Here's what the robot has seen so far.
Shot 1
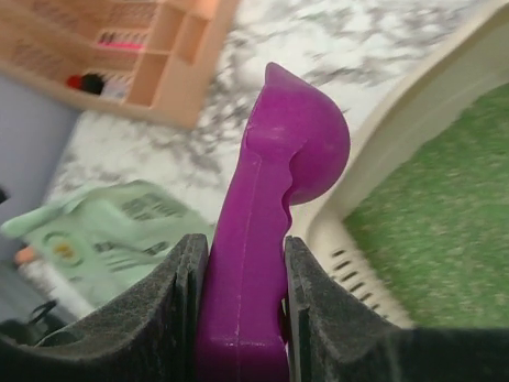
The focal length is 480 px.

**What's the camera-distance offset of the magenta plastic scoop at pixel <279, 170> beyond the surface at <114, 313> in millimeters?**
94mm

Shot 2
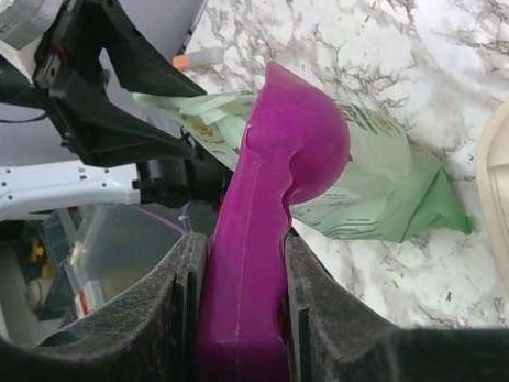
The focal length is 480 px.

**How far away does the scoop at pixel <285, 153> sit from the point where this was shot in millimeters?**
193mm

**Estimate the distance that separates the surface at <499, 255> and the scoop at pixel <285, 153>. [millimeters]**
243mm

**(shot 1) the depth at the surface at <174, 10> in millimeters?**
704mm

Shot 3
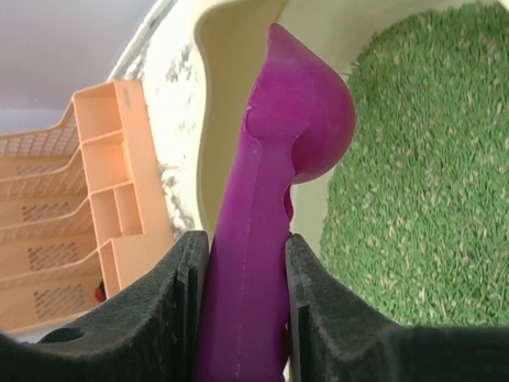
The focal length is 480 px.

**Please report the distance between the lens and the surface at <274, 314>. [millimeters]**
115mm

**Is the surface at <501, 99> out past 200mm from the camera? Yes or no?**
yes

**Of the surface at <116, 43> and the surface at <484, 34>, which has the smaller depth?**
the surface at <484, 34>

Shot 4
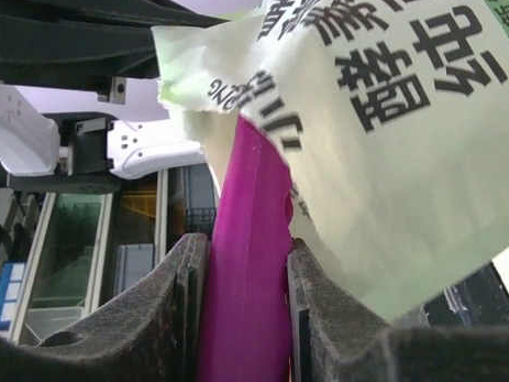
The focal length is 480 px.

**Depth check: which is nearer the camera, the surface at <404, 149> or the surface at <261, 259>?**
the surface at <261, 259>

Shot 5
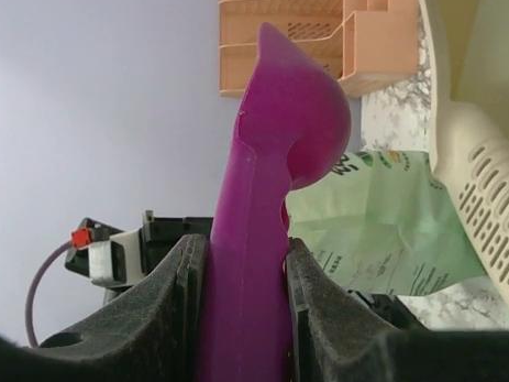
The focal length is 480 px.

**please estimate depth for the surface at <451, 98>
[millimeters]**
359mm

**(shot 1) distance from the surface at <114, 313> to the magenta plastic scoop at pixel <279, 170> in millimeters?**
104mm

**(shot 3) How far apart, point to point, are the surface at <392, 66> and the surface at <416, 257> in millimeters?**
137mm

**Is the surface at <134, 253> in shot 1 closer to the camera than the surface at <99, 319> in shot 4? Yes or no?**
no

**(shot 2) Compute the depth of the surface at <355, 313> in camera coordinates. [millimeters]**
84mm

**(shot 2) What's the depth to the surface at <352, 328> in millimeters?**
76mm

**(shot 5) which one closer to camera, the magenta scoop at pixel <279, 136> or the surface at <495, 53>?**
the magenta scoop at pixel <279, 136>

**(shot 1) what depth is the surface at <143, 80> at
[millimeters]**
695mm

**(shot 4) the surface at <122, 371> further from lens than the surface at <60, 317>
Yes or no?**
no

